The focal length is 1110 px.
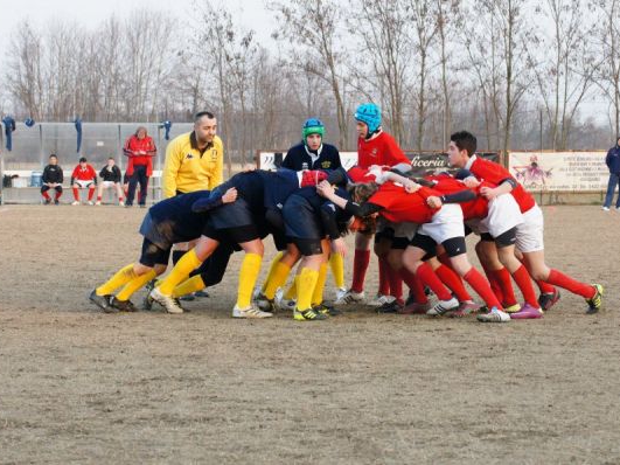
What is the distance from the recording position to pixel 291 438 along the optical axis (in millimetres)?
5226

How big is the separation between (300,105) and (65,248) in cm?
3588

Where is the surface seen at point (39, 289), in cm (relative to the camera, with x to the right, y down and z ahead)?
(-285, 60, 1168)

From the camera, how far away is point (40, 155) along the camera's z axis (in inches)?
1365

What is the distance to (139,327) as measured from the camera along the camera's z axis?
8922mm

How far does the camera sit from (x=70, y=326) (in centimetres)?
900

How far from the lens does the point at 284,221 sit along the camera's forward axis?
939cm

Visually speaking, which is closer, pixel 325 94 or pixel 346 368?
pixel 346 368

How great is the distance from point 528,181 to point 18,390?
2807cm

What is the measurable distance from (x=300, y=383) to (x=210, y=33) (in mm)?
38737

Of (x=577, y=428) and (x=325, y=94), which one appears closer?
(x=577, y=428)

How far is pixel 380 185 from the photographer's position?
359 inches

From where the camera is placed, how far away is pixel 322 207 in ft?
30.4

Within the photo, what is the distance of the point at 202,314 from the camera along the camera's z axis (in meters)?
9.86

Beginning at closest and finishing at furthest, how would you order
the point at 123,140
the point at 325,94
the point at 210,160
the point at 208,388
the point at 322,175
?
the point at 208,388 < the point at 322,175 < the point at 210,160 < the point at 123,140 < the point at 325,94

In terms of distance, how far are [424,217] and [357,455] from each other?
4419 millimetres

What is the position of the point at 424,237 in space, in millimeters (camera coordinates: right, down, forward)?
(964, 44, 9387)

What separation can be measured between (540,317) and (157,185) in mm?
26044

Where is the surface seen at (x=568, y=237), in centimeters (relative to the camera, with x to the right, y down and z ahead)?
(434, 9, 1877)

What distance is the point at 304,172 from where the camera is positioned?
9.51 metres

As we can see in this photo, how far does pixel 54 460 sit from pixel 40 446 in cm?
26

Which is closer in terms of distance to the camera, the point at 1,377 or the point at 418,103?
the point at 1,377

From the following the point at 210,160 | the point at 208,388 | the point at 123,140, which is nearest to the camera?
the point at 208,388
